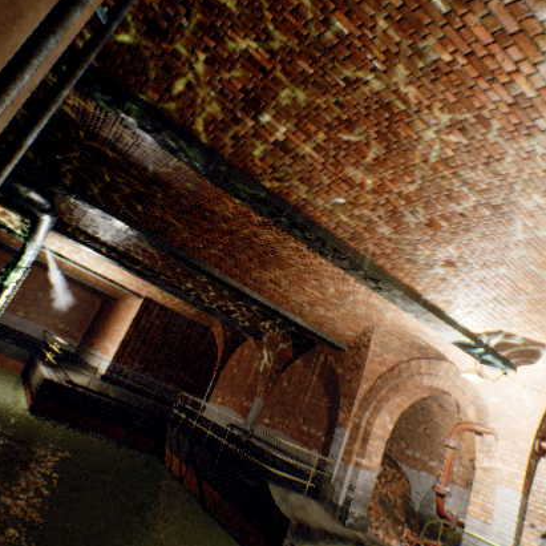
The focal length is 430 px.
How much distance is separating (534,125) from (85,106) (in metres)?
5.84

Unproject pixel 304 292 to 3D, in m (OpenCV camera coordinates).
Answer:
(0.80, 0.46, 10.66)

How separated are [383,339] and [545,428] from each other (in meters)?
4.05

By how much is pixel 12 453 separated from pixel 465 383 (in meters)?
14.6

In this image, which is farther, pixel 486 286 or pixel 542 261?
pixel 486 286

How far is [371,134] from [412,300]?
3.58 metres

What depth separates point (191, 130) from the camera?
528 cm

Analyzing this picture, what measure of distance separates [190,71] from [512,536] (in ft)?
31.8

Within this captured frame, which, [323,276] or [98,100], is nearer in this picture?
[98,100]

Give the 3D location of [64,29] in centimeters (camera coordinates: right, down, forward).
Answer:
(-92, -108, 181)

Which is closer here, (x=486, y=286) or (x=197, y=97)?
(x=197, y=97)

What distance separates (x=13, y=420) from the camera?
16.8 metres

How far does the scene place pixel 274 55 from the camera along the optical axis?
404cm

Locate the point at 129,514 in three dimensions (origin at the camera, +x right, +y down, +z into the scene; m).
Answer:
(-5.37, 8.99, 16.51)

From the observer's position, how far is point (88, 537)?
1573 centimetres

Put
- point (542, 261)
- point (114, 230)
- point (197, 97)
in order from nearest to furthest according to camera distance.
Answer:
point (197, 97) < point (542, 261) < point (114, 230)

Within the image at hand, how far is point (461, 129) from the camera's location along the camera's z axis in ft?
13.3

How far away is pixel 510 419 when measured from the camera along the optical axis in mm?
8988

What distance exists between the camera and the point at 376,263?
6811 millimetres

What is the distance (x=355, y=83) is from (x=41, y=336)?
89.6 ft

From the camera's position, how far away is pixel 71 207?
12042mm

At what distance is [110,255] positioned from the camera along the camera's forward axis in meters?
14.3

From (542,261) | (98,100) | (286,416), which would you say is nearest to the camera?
(98,100)
